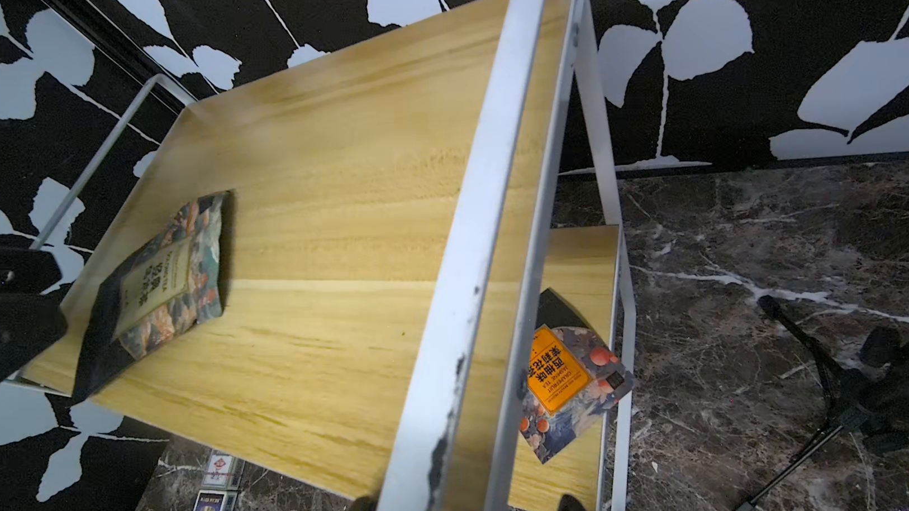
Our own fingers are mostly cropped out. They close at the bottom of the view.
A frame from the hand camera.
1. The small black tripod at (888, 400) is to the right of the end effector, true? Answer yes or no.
yes
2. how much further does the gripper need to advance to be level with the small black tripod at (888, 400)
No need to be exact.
12 centimetres ahead.
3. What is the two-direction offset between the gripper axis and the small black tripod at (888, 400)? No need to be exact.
It's 27 centimetres right and 7 centimetres down in the gripper's frame.
